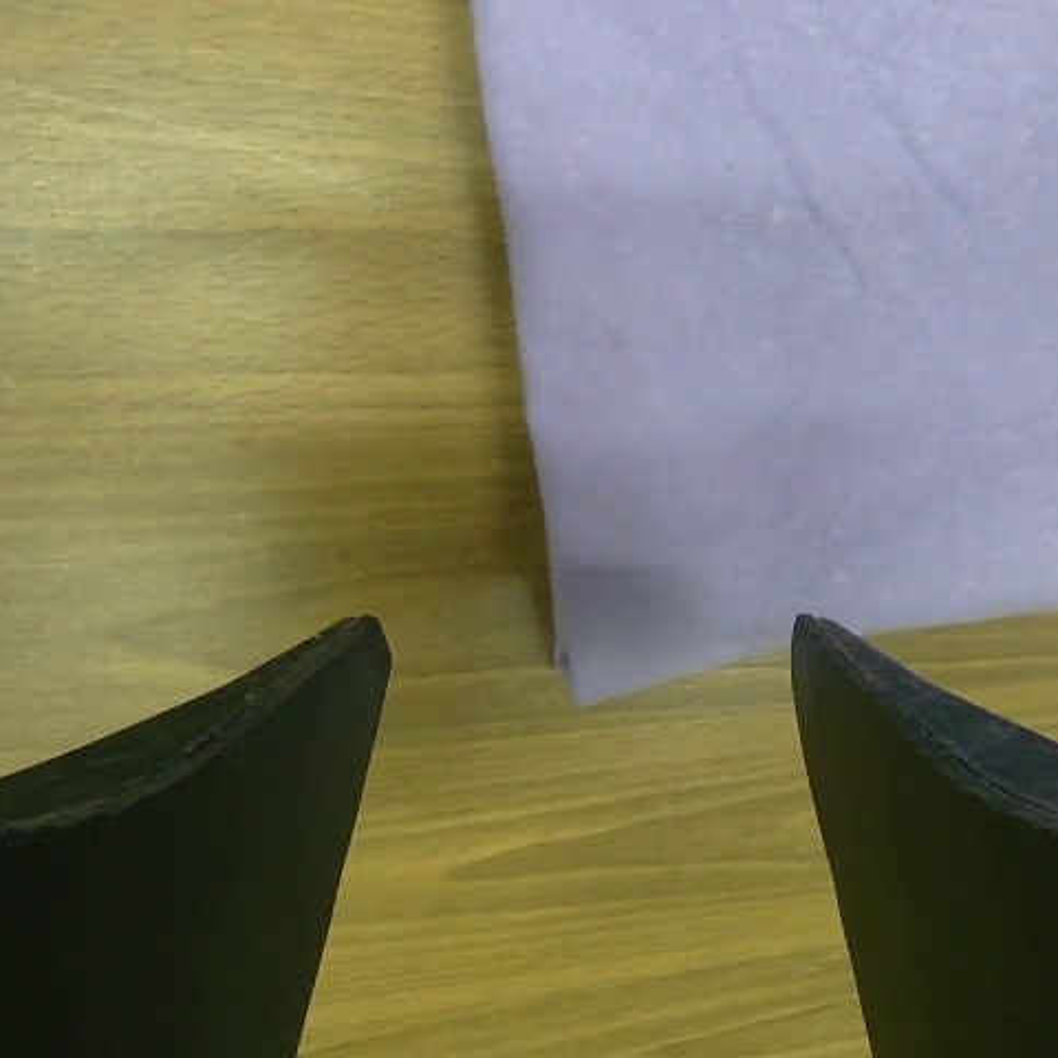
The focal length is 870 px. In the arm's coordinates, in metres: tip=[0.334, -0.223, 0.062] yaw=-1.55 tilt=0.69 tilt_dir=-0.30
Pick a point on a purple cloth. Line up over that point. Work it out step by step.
Purple cloth: pixel (920, 298)
Going straight down, the gripper lands at: (548, 572)
Error right in the picture ≈ 0.081 m
Error up in the picture ≈ 0.057 m
Picture right, in the arm's axes = (cos(yaw), sin(yaw)) = (cos(-1.55), sin(-1.55)) = (0.021, -1.000)
Picture up, in the arm's axes = (-sin(yaw), cos(yaw)) = (1.000, 0.021)
Move = error right × picture right + error up × picture up = 0.081 × (0.021, -1.000) + 0.057 × (1.000, 0.021) = (0.059, -0.080) m
New position = tip + move = (0.334, -0.223) + (0.059, -0.080) = (0.393, -0.303) m
Length of the move = √(0.059² + (-0.080)²) = 0.099 m
Lined up already (within 0.02 m)? 0.099 ≥ 0.02, so no
